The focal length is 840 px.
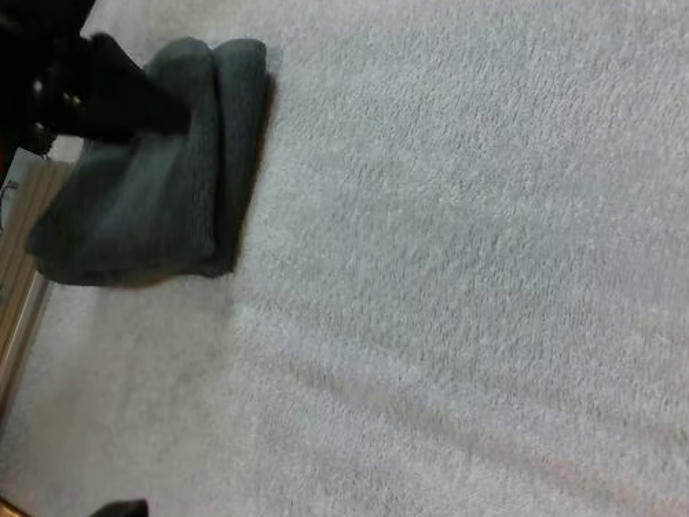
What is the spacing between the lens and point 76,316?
2.103 feet

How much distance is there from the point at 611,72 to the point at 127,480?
0.386 m

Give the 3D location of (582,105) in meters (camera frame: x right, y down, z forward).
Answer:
(0.117, -0.075, 0.410)

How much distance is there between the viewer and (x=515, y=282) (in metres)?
0.407

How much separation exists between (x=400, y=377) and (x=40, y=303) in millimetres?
367

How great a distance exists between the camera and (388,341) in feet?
1.463

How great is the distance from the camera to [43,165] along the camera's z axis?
2.381ft

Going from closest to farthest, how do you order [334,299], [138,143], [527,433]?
1. [527,433]
2. [334,299]
3. [138,143]

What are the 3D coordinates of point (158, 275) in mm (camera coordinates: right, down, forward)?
(-126, 12, 577)

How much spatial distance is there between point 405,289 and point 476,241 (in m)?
0.048

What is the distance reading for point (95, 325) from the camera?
0.622 metres

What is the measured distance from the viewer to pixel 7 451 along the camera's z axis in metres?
0.648

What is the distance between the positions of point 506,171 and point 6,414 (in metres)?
0.454

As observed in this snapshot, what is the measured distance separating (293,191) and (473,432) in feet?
0.665

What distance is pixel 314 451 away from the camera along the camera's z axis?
0.458 metres

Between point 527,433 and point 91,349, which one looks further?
point 91,349

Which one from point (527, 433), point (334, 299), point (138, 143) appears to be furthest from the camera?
point (138, 143)

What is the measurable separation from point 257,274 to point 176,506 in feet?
0.493

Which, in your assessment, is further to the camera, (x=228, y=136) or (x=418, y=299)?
(x=228, y=136)

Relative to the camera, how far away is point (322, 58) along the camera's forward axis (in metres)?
0.545

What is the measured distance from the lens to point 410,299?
44.5cm

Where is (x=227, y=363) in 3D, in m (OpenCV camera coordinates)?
(-0.072, 0.065, 0.521)
